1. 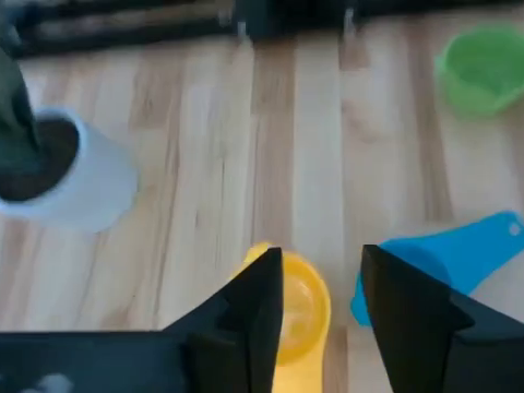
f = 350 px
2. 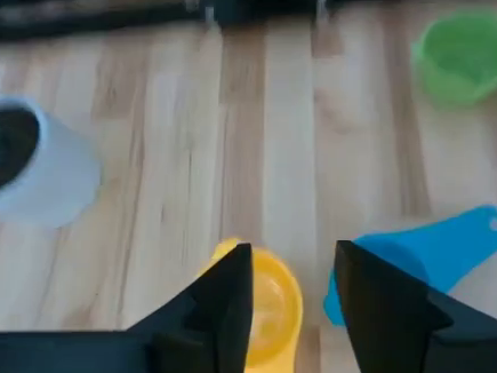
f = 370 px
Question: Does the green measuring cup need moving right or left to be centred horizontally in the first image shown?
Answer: Left

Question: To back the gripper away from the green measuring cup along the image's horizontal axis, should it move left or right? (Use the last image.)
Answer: Left

